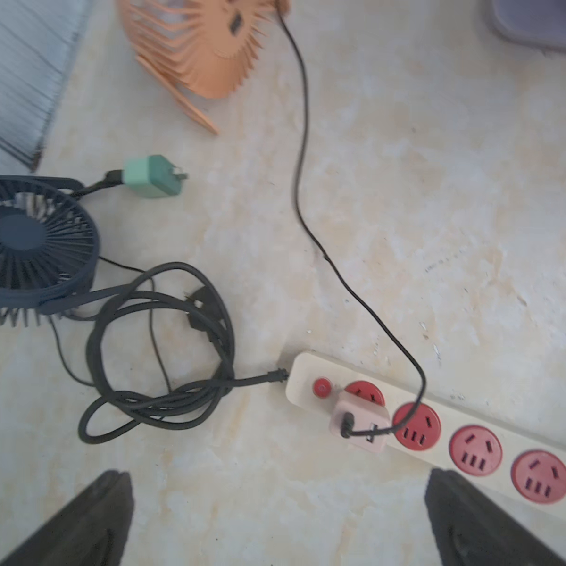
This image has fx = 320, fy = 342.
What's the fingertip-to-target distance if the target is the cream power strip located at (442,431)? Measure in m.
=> About 0.21 meters from the cream power strip located at (442,431).
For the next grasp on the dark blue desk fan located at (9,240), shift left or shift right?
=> From what I can see, left.
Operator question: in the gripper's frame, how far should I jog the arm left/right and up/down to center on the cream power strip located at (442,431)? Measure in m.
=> In gripper coordinates, pointing the fingers straight at the cream power strip located at (442,431) calls for a shift of 0.14 meters right and 0.11 meters down.
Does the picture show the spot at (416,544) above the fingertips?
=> No.
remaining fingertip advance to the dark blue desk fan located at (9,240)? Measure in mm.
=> 211 millimeters ahead.
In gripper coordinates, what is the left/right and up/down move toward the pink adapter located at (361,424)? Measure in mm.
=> The in-plane displacement from the gripper axis to the pink adapter located at (361,424) amounts to 67 millimeters right and 90 millimeters down.
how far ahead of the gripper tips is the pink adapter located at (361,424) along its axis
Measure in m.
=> Something like 0.10 meters.
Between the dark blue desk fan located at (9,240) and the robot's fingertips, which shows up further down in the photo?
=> In the photo, the robot's fingertips appear further down.
